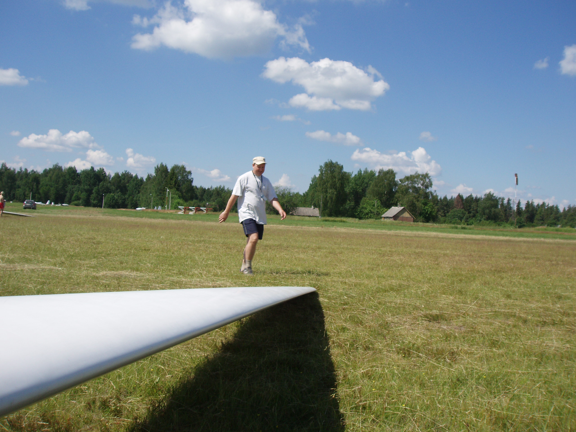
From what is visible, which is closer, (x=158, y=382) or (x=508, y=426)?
(x=508, y=426)

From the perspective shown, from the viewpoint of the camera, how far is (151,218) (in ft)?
106

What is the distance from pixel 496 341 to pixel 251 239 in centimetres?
341

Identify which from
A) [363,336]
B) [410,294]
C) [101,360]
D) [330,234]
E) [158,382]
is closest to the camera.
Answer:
[101,360]

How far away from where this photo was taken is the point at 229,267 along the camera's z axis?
247 inches

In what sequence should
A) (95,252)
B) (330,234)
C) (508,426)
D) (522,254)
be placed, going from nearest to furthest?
(508,426) → (95,252) → (522,254) → (330,234)

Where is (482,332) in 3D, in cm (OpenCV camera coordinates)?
(178, 106, 327)

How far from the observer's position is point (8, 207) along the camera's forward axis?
51719 mm

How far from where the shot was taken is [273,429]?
1.73 m

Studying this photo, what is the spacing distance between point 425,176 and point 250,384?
275 feet

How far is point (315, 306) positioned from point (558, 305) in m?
3.22

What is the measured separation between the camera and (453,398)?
79.7 inches

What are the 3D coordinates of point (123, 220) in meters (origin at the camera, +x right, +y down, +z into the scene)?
(-10.95, 0.32, 23.73)

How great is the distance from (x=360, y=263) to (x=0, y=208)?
836 inches

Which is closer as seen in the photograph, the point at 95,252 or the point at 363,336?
the point at 363,336

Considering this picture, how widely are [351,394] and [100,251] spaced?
690 centimetres

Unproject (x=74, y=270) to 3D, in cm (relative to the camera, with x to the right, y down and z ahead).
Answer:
(-311, 80, 520)

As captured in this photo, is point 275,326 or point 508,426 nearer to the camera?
point 508,426

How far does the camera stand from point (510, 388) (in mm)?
2188

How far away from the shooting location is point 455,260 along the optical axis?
905cm

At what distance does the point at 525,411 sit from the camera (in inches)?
76.4

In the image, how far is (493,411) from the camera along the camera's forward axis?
1.92m

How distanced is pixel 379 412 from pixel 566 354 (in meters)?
1.98
